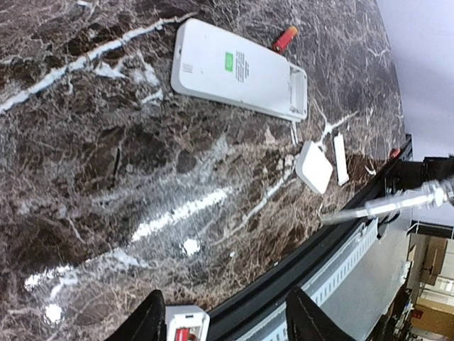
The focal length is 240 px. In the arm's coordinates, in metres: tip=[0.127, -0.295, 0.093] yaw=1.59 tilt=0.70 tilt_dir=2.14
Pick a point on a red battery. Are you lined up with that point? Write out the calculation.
Red battery: at (279, 46)
Where the gripper would land, going straight down: (156, 243)
Gap right in the picture ≈ 0.118 m
Gap up in the picture ≈ 0.163 m
Picture right, in the arm's axes = (cos(yaw), sin(yaw)) = (cos(1.59), sin(1.59)) = (-0.019, 1.000)
Picture up, in the arm's axes = (-sin(yaw), cos(yaw)) = (-1.000, -0.019)
Move = gap right * picture right + gap up * picture up = 0.118 * (-0.019, 1.000) + 0.163 * (-1.000, -0.019) = (-0.165, 0.115) m
New position = tip + move = (0.127, -0.295) + (-0.165, 0.115) = (-0.038, -0.180) m
Distance to move = sqrt((-0.165)^2 + 0.115^2) = 0.201 m
Lined up (within 0.02 m)? 0.201 >= 0.02, so no
